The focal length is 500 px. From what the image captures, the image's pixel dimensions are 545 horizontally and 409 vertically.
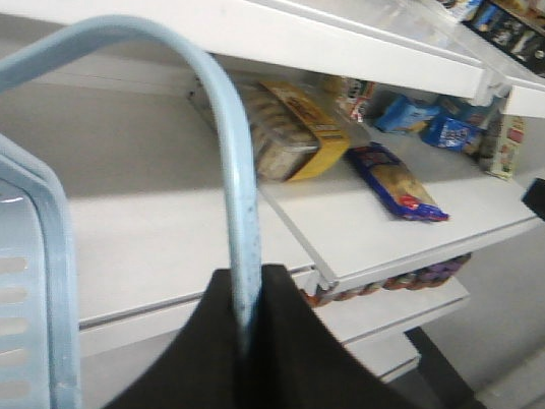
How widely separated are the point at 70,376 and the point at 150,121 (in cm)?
44.4

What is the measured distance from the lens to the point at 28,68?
14.0 cm

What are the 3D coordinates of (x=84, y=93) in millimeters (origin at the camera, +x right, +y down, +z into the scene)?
(-244, -145, 642)

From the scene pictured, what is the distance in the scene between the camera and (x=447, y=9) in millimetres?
634

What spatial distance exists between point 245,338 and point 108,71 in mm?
642

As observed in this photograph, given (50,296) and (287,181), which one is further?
(287,181)

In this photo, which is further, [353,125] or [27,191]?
[353,125]

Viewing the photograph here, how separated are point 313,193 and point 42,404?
55.2 cm

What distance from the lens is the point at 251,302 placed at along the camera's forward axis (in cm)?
10.2

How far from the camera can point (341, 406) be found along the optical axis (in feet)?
0.22

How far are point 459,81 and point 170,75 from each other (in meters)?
0.42

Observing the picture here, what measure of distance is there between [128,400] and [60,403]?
24.7cm

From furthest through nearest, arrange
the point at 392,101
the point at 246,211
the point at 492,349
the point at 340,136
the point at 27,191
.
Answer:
the point at 492,349
the point at 392,101
the point at 340,136
the point at 27,191
the point at 246,211

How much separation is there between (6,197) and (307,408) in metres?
0.26

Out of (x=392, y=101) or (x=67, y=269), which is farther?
(x=392, y=101)

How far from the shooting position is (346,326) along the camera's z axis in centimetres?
106.1

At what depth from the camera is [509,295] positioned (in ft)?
5.01

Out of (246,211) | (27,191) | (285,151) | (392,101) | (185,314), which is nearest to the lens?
(246,211)

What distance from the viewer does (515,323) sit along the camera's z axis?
1533mm

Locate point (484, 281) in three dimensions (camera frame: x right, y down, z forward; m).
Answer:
(0.624, 0.225, 1.564)

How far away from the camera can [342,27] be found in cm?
34.7

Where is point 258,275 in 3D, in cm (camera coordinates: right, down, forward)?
(-0.3, 1.4, 10.5)

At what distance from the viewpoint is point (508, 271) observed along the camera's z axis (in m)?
1.52
